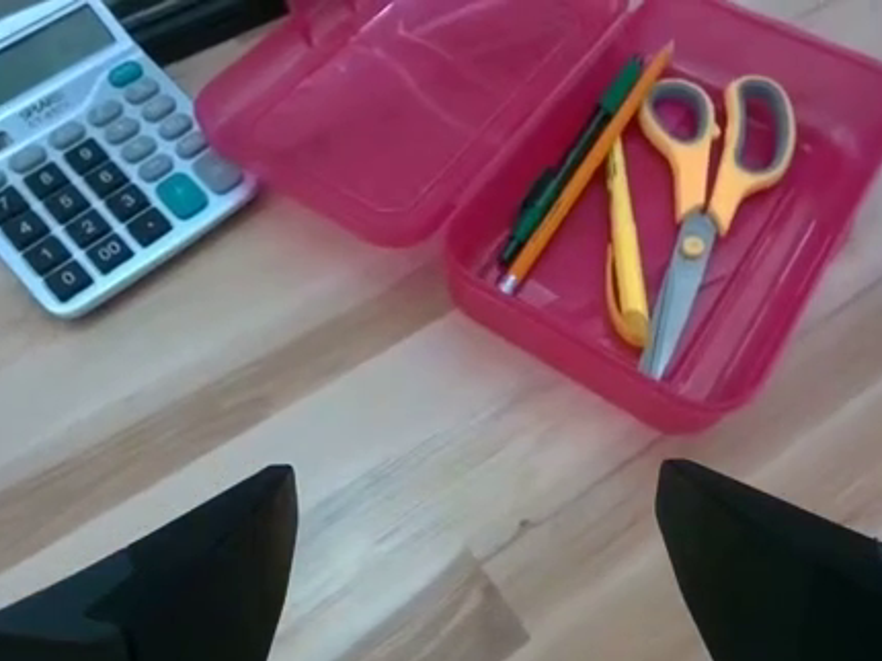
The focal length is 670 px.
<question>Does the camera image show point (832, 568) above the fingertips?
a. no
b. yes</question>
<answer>a</answer>
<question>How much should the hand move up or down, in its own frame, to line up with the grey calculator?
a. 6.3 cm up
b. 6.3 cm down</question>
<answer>a</answer>
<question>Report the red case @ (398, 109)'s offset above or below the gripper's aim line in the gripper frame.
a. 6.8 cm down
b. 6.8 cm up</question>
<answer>b</answer>
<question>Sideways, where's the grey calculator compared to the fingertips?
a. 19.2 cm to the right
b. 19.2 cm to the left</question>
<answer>b</answer>
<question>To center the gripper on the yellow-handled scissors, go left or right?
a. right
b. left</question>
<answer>a</answer>
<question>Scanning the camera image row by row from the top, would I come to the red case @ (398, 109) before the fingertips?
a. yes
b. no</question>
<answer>a</answer>
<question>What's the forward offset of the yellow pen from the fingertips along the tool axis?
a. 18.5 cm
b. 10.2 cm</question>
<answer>a</answer>
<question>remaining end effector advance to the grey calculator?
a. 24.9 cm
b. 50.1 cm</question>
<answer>a</answer>
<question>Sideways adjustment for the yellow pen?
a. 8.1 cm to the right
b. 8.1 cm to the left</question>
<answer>a</answer>
